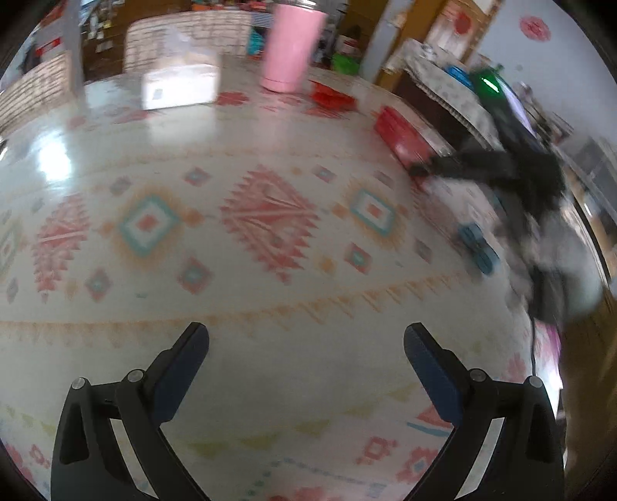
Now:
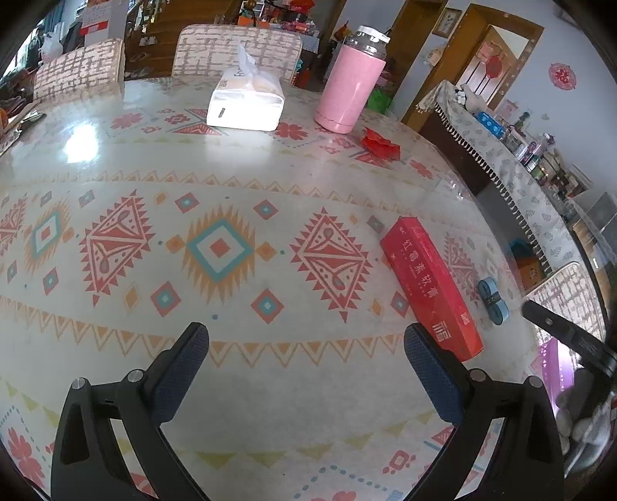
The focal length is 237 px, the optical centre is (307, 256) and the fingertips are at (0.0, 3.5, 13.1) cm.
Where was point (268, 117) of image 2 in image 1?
[203, 88]
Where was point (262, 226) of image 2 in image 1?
[191, 193]
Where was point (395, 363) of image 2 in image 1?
[356, 330]
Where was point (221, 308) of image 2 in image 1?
[147, 285]
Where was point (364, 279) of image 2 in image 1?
[309, 234]
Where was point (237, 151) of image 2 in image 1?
[173, 127]
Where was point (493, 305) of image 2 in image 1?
[479, 252]
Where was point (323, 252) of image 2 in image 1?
[258, 209]
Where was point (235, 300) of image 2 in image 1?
[161, 275]
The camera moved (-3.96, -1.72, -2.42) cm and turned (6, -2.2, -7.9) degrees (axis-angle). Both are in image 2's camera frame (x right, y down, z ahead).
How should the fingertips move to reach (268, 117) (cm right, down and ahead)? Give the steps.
In image 1: (203, 88)
Lens distortion: too large to triangulate
Depth by eye ≈ 26.2 cm
Right of the camera ≈ -4.9 cm
Down from the camera ≈ -17.7 cm
From the fingertips = (right, down, depth) - fingertips = (-4.9, -17.7, 26.2) - (0.0, 3.5, 13.1) = (-4.9, -21.2, 13.1) cm
Between the fingers? no
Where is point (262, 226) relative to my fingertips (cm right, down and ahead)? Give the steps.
In image 1: (191, 193)
Lens distortion: too large to triangulate
Depth by eye ≈ 19.5 cm
Right of the camera ≈ -3.8 cm
Down from the camera ≈ -2.6 cm
From the fingertips = (right, down, depth) - fingertips = (-3.8, -2.6, 19.5) - (0.0, 3.5, 13.1) = (-3.8, -6.1, 6.4) cm
Between the fingers? no
